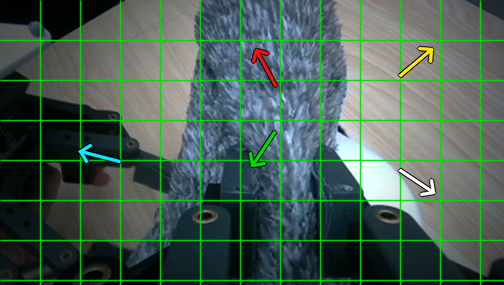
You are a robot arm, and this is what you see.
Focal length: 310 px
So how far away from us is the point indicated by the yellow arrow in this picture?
roughly 28.7 centimeters

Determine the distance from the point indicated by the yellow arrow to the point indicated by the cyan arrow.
roughly 30.0 centimeters

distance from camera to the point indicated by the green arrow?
roughly 8.9 centimeters

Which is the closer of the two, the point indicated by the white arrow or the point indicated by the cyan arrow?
the point indicated by the cyan arrow

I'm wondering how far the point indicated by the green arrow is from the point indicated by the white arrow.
roughly 19.4 centimeters

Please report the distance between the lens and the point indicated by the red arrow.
roughly 9.9 centimeters

